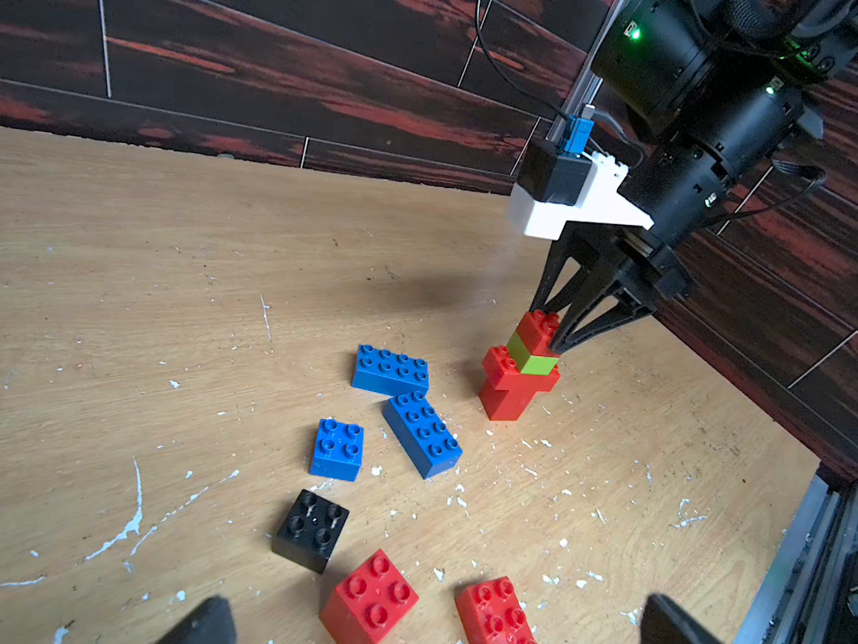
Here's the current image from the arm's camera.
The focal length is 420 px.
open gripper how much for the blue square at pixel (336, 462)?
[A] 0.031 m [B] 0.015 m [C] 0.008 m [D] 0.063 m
[A] 0.031 m
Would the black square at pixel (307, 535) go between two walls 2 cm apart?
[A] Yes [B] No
[B] No
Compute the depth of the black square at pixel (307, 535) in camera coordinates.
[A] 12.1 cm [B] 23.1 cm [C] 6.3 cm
[B] 23.1 cm
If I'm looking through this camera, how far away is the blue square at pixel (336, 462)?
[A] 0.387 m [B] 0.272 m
[B] 0.272 m
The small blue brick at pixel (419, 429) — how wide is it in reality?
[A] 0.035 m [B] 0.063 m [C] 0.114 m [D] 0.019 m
[A] 0.035 m
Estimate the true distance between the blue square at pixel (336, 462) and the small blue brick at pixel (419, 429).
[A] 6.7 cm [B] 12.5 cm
[A] 6.7 cm
